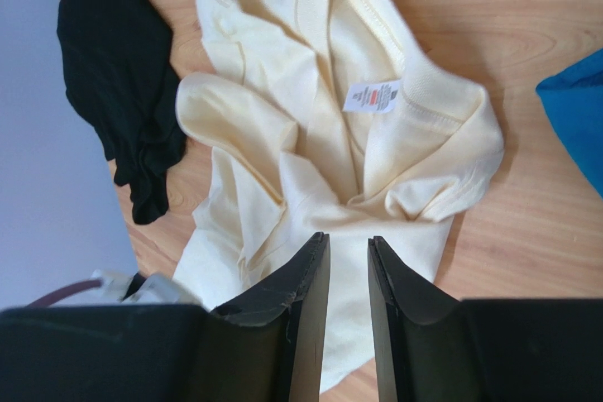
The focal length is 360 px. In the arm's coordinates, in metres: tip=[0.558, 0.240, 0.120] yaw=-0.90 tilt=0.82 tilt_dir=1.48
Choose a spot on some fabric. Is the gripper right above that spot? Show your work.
Fabric: at (113, 32)
Where the gripper would land: (424, 195)
Offset right in the image ≈ -0.390 m
Offset up in the image ≈ 0.109 m
Image right, in the arm's axes = (cos(yaw), sin(yaw)) = (cos(-0.90), sin(-0.90)) = (0.622, -0.783)
Image up, in the arm's axes = (-sin(yaw), cos(yaw)) = (0.783, 0.622)
Move = offset right · image right + offset up · image up = -0.390 · (0.622, -0.783) + 0.109 · (0.783, 0.622) = (-0.157, 0.373) m
Target = tip + move = (0.558, 0.240) + (-0.157, 0.373) = (0.401, 0.613) m
Length of the move = √((-0.157)² + 0.373²) = 0.405 m
Lined up (within 0.02 m)? 0.405 ≥ 0.02, so no
